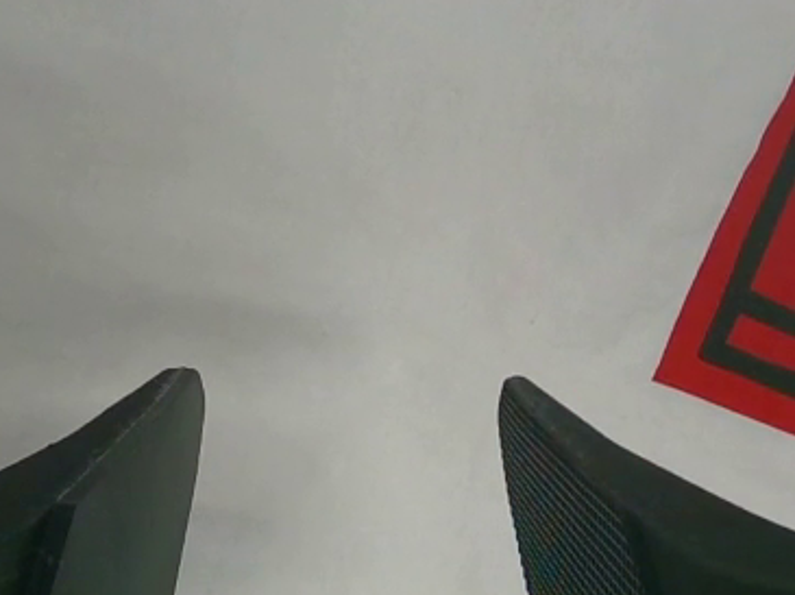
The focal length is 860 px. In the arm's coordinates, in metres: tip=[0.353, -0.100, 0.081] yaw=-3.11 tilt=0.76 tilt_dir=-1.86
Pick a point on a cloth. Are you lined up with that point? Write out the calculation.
Cloth: pixel (347, 88)
Where the gripper would land if lowered straight down: (271, 323)
Gap right in the picture: about 0.018 m
Gap up in the picture: about 0.056 m
Picture right, in the arm's axes = (cos(yaw), sin(yaw)) = (cos(-3.11), sin(-3.11)) = (-1.000, -0.032)
Picture up, in the arm's axes = (-sin(yaw), cos(yaw)) = (0.032, -1.000)
Move = gap right * picture right + gap up * picture up = 0.018 * (-1.000, -0.032) + 0.056 * (0.032, -1.000) = (-0.016, -0.057) m
Target = tip + move = (0.353, -0.100) + (-0.016, -0.057) = (0.337, -0.157) m
Distance to move = sqrt((-0.016)^2 + (-0.057)^2) = 0.059 m
Lined up (within 0.02 m)? 0.059 >= 0.02, so no
